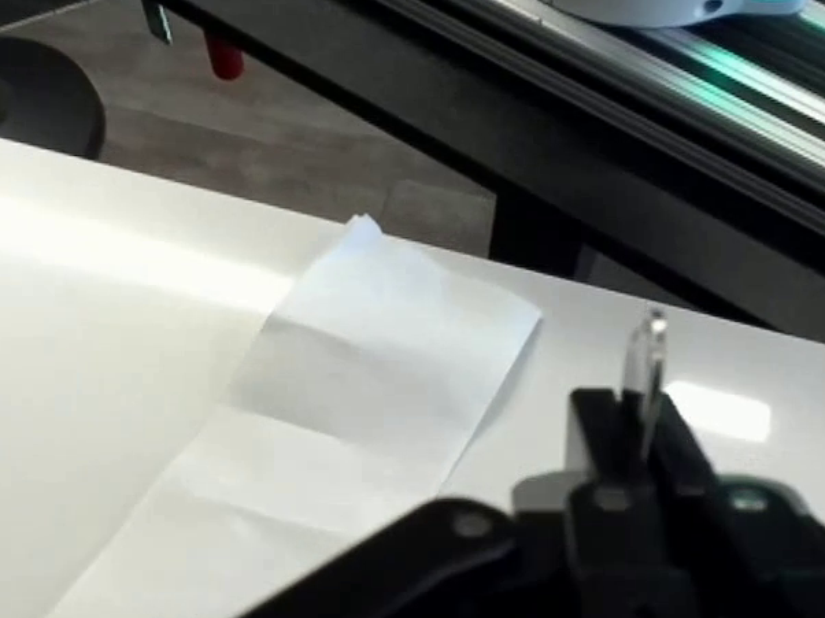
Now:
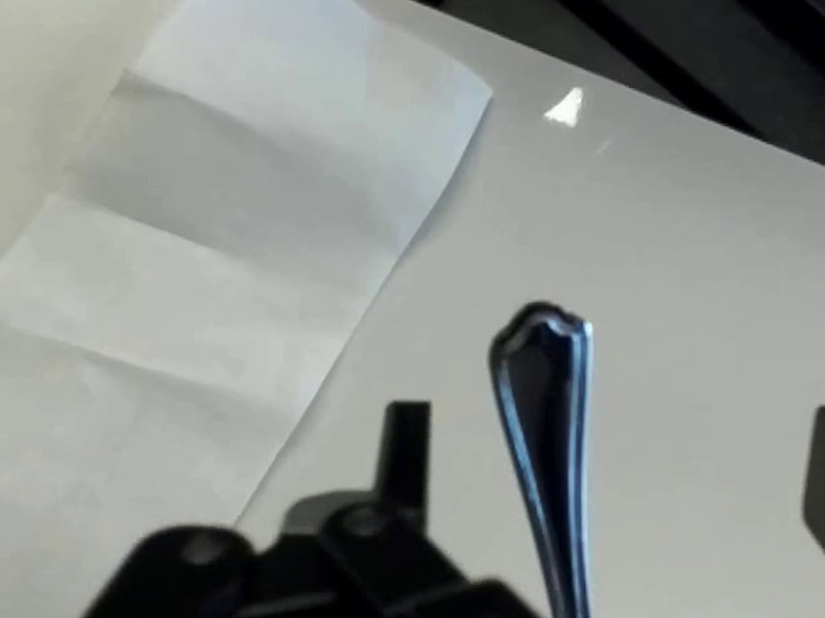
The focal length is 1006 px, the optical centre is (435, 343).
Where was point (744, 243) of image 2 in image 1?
[767, 409]
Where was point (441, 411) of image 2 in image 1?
hidden
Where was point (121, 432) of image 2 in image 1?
[260, 568]
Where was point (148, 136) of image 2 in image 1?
[284, 357]
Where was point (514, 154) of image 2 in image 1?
[561, 355]
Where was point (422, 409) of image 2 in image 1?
moved
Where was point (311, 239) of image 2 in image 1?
[403, 423]
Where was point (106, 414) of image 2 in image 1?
[250, 555]
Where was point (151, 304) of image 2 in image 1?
[285, 476]
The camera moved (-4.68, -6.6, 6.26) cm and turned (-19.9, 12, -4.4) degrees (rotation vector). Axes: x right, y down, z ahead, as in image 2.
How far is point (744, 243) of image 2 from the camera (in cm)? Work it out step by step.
In image 1: (767, 409)
Lens distortion: small
With the camera's turn undone = (767, 409) rotated by (19.9, -12, 4.4) degrees = (559, 73)
Parallax in x = 559 − 744 = -185 px
Pixels from centre = 559 − 435 = 124 px
Depth = (focal length × move right − pixels from centre × move ahead) / parallax = (1006 × (-4.68) − 124 × 6.26) / (-185) = (-4708.08 − 776.24) / (-185) = -5484.32 / (-185) = 29.6 cm
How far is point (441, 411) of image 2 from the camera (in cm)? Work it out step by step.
In image 1: hidden, so can't triangulate
Depth ≈ 26.2 cm
